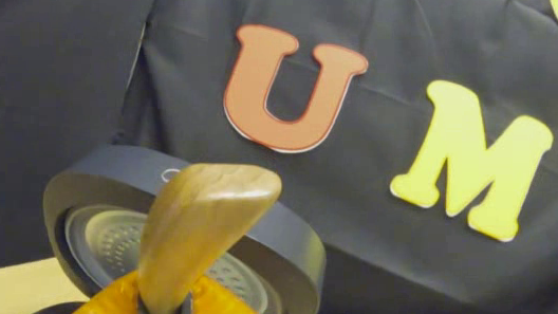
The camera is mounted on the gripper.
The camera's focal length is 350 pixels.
Say the depth of the spot at pixel (x=62, y=41). Answer: 61.1 cm
Depth of the spot at pixel (x=415, y=43) minus depth of the spot at pixel (x=259, y=247)? Answer: 54.6 cm
So how far away from us is the spot at pixel (x=372, y=274) in this picture? Answer: 72.7 cm
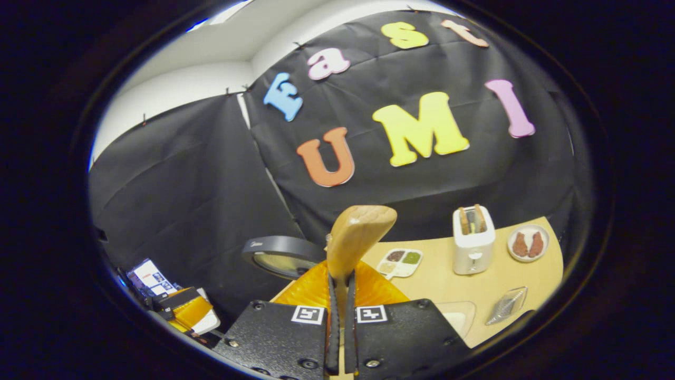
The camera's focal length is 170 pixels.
Say the depth of the spot at pixel (x=305, y=124). Answer: 81.6 cm
So how far away from us is the spot at pixel (x=426, y=206) in this picture? Answer: 70.3 cm
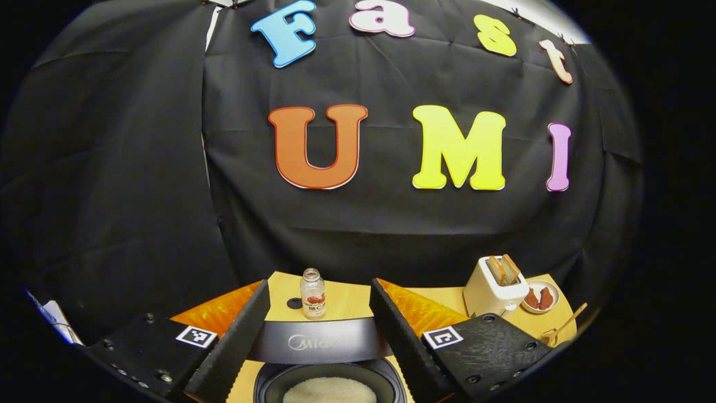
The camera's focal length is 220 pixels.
Say the depth of the spot at pixel (x=157, y=141). Answer: 43.9 cm
So how far away from us is the spot at pixel (x=197, y=65) in this picture? Answer: 47.7 cm
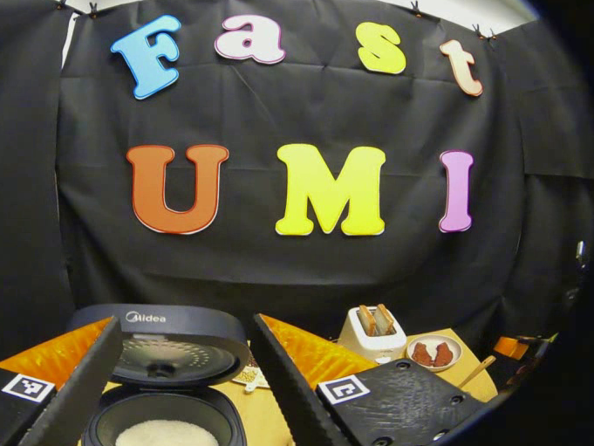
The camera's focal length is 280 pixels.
Say the depth of the spot at pixel (x=410, y=221). Answer: 87.9 cm
So how far away from us is the spot at pixel (x=70, y=375) in this picture? Answer: 6.3 cm
